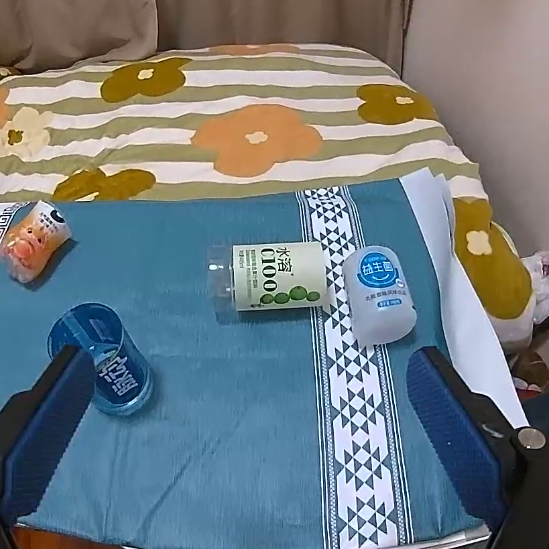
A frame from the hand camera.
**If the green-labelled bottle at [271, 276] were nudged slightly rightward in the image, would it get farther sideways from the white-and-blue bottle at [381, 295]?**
No.

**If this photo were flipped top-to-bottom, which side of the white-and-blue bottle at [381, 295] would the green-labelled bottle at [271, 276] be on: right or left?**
Left.

